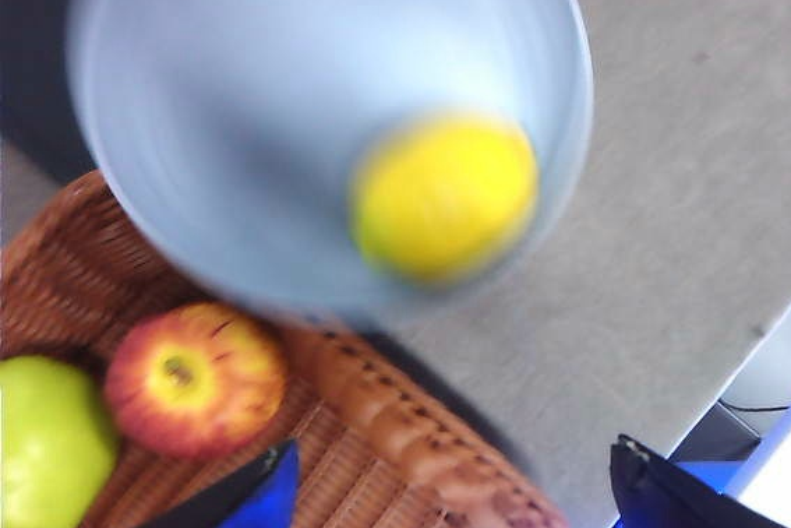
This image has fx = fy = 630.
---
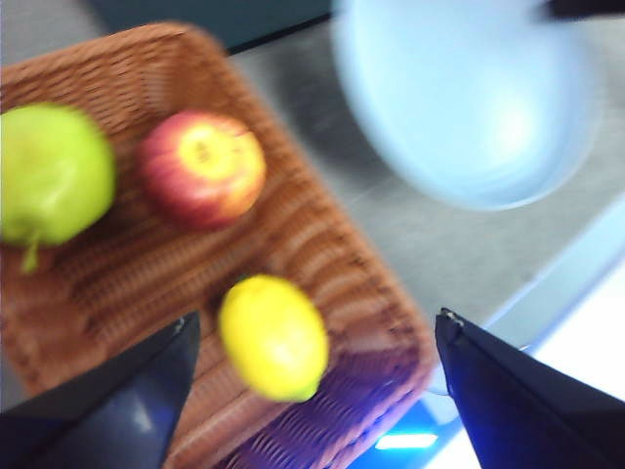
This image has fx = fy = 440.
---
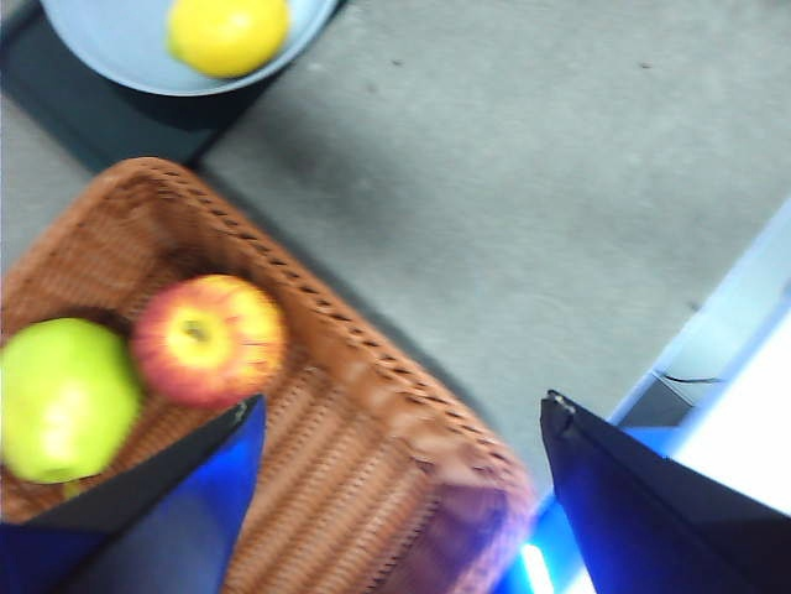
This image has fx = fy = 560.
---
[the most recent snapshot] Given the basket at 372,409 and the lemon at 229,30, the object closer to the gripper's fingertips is the basket.
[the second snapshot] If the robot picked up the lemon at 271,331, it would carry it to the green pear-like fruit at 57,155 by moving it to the left in the frame.
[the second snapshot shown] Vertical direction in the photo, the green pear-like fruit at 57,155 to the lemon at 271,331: down.
